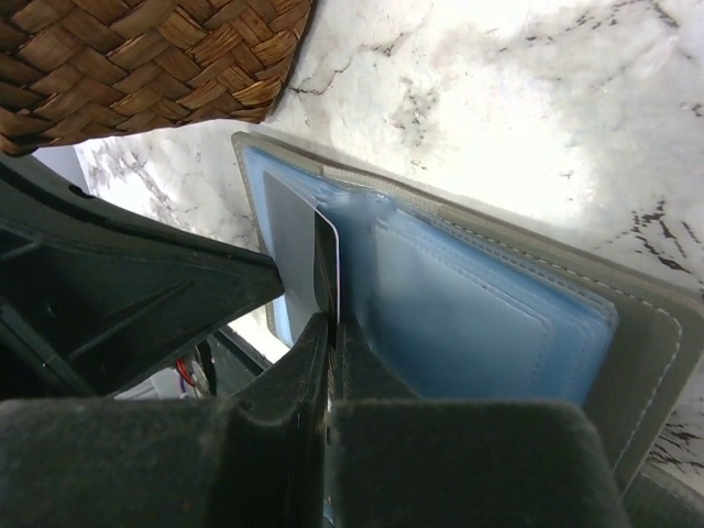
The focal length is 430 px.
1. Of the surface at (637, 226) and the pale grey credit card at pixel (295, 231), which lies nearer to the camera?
The surface at (637, 226)
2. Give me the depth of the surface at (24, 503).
~29 mm
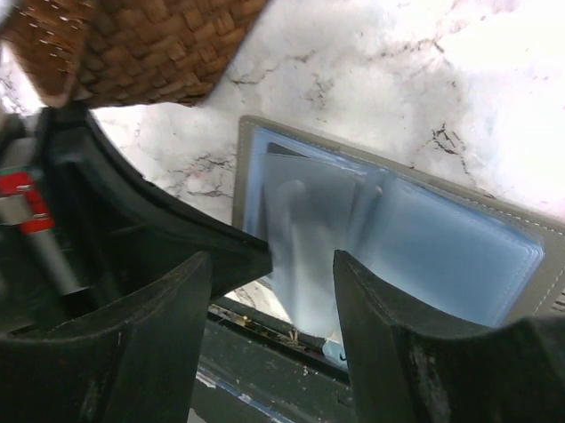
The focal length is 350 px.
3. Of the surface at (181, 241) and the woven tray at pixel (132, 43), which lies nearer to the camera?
The woven tray at pixel (132, 43)
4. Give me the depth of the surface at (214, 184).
~226 mm
